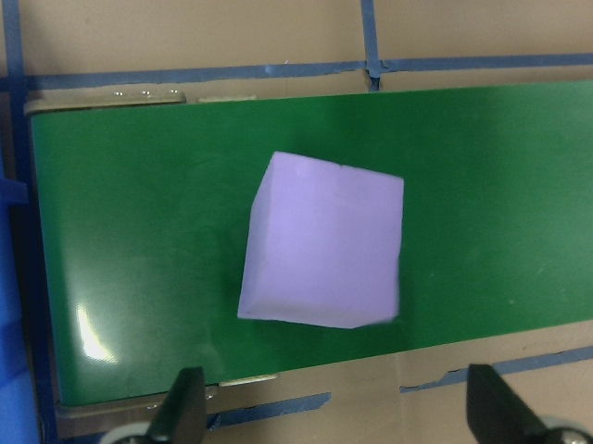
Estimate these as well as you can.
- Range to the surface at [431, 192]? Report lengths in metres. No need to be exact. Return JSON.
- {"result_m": 0.25}
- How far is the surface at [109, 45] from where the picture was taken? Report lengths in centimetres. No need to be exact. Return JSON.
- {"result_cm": 29}
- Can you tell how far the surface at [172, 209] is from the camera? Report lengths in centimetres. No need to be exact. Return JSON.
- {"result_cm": 22}
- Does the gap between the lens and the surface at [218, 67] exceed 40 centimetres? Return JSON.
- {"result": false}
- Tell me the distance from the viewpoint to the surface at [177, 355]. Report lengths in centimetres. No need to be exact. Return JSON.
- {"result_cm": 22}
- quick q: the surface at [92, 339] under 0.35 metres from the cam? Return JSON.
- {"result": true}
